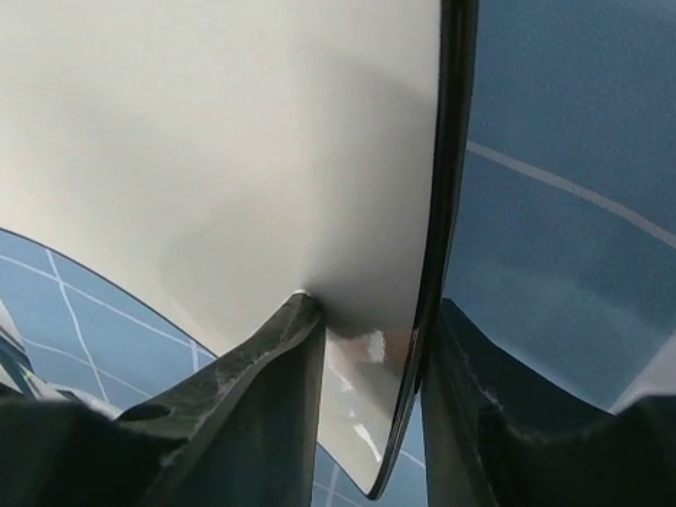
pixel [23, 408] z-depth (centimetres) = 3.5
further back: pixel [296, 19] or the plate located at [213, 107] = plate located at [213, 107]
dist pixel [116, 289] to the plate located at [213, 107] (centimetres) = 13.4
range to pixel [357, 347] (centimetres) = 19.1
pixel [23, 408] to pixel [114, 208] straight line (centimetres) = 19.5
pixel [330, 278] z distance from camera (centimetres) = 17.8
